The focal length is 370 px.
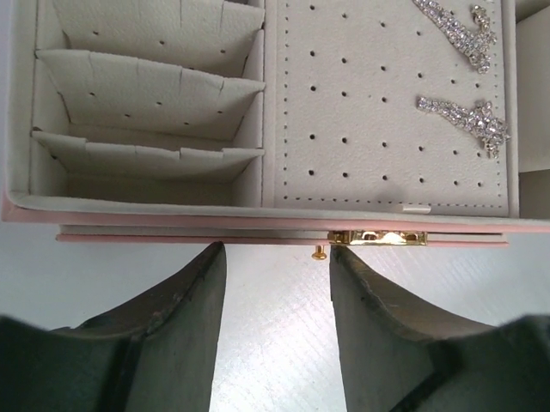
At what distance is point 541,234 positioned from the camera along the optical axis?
0.255 m

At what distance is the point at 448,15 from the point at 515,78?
39 mm

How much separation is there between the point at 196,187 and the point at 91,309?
2.95 inches

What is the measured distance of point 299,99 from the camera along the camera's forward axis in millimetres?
117

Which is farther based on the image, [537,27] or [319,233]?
[537,27]

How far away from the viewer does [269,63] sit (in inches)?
4.51

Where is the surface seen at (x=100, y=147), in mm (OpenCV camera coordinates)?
(-48, -16, 102)

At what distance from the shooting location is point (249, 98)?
0.116 meters

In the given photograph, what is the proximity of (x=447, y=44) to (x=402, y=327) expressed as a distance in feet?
0.388

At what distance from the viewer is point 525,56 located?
15.3 centimetres

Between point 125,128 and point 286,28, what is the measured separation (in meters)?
0.068

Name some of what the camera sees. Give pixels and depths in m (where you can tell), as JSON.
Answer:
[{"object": "gold clasp", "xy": [377, 238], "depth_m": 0.129}, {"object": "tiny gold stud", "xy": [318, 253]}, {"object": "perforated cream panel", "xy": [362, 129], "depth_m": 0.124}]

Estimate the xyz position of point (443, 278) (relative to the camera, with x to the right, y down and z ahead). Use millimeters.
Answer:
(104, 45, 225)

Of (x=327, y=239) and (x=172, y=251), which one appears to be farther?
(x=172, y=251)

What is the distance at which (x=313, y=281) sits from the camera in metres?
0.197

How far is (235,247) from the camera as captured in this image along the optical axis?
184 millimetres

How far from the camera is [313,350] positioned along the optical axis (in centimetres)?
19.5

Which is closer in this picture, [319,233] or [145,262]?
[319,233]
